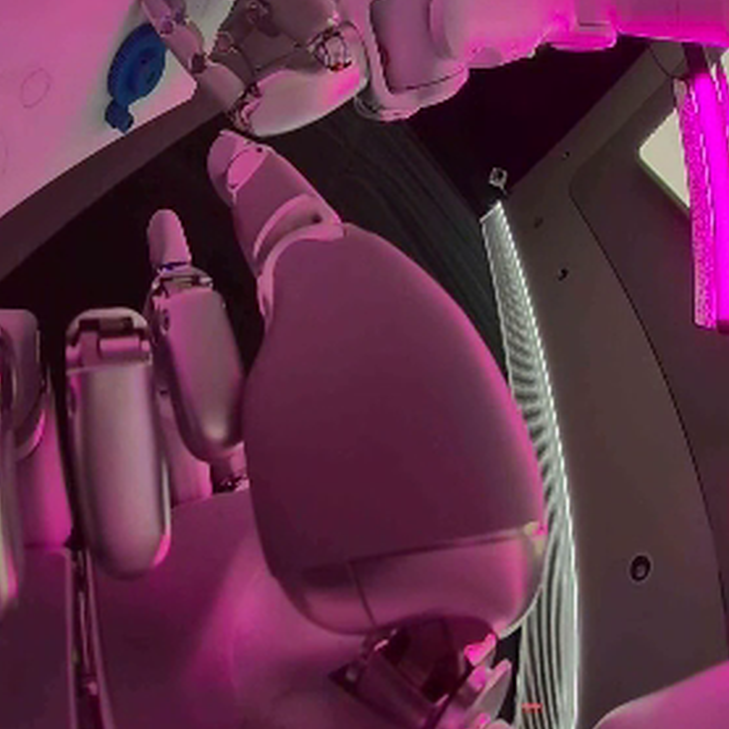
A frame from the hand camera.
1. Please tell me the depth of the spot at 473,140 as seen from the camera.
264 cm
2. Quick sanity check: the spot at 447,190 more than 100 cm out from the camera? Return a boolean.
true
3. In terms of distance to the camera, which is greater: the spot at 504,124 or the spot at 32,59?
the spot at 504,124
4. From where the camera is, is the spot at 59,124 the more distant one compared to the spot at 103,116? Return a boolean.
false
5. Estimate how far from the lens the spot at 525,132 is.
264 cm
